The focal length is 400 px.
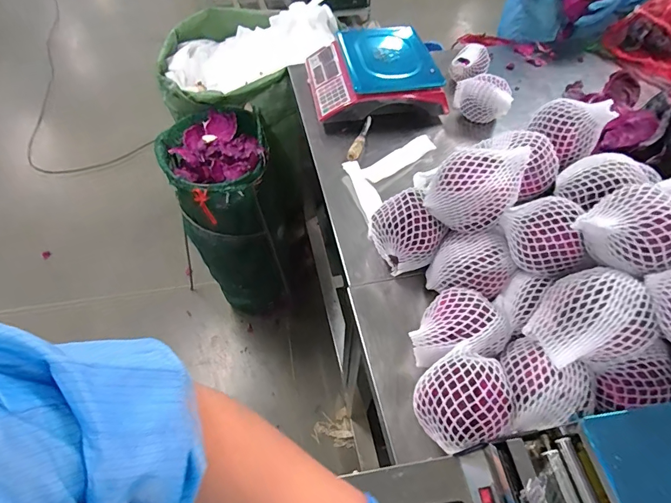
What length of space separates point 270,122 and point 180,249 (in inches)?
28.54

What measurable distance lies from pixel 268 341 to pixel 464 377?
1.067m

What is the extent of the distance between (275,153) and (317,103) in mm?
431

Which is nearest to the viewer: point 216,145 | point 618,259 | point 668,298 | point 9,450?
point 9,450

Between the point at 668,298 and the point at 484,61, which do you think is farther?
the point at 484,61

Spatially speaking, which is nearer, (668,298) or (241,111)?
(668,298)

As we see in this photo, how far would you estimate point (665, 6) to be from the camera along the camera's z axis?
1.191 metres

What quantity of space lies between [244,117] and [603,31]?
46.15 inches

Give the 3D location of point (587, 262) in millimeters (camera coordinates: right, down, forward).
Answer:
(367, 15, 589)

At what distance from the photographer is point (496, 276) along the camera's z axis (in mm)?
632

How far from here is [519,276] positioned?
24.89 inches

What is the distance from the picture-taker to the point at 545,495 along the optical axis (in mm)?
398

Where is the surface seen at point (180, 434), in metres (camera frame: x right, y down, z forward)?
(-0.100, 0.119, 0.262)

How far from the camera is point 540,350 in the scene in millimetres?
544

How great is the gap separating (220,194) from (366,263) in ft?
1.501

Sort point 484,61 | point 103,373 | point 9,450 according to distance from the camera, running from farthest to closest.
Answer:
point 484,61 > point 103,373 > point 9,450

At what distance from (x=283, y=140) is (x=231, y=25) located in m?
0.388

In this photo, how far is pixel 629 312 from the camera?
47.5 cm

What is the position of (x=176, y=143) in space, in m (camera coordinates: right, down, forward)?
(-0.461, -0.313, 1.177)

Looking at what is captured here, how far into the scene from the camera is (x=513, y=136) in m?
0.692

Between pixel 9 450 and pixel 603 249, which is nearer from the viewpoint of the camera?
pixel 9 450

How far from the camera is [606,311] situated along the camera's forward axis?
482 millimetres

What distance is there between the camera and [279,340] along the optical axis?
1486 millimetres
